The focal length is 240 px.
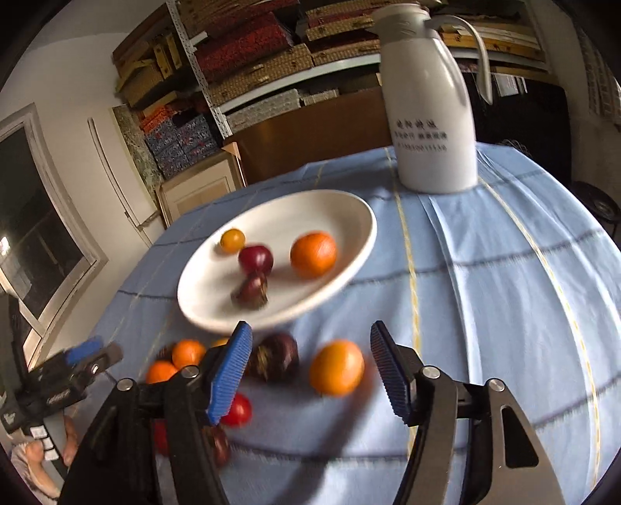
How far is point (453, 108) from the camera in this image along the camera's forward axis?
0.225m

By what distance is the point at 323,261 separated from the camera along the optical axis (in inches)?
8.78

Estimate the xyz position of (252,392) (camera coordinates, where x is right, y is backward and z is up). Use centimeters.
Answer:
(-5.0, -17.7, -10.7)

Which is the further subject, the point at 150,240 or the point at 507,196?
the point at 150,240

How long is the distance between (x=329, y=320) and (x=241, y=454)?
140 mm

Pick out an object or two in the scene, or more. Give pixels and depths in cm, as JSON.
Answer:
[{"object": "white plate", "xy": [349, 218], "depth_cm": 29.9}, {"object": "loose orange", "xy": [337, 367], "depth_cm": 14.5}, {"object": "white jug", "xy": [431, 117], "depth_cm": 24.1}, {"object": "dark round fruit", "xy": [274, 357], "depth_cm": 17.6}]

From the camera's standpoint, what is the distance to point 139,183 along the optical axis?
3.850 ft

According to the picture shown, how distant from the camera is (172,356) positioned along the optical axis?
193 millimetres

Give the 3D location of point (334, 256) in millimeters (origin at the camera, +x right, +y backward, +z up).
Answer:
(21, -227, 8)

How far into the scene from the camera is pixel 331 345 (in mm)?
158

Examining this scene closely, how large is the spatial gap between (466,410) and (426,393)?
0.060ft

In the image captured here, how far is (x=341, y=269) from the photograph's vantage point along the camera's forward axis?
9.28 inches

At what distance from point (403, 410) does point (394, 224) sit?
0.255 m

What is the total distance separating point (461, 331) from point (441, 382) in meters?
0.118

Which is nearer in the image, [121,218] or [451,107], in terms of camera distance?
[451,107]

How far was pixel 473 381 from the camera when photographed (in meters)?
0.124

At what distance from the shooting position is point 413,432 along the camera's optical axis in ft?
0.382

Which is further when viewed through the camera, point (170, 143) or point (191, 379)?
point (170, 143)
